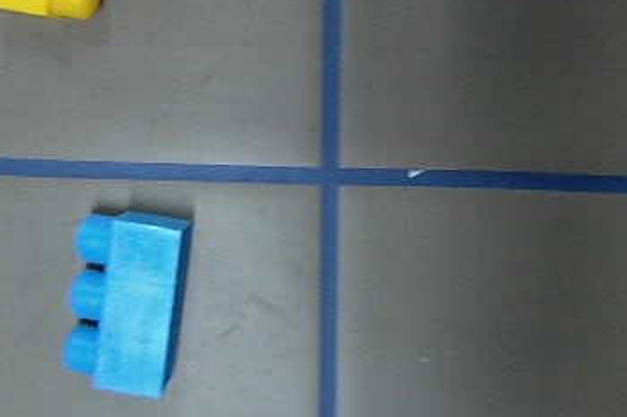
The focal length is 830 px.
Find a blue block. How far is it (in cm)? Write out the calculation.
Position in the image: (131, 290)
Endpoints: (112, 390), (136, 213)
Size in the image = √((136 - 112)² + (390 - 213)²) = 179 px
Physical size ≈ 9.8 cm
Distance from the camera = focal length · physical size / size in the image = 830 · 9.8 / 179 = 45.4 cm
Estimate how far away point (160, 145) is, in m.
0.470
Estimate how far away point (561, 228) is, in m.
0.469
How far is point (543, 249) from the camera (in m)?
0.471
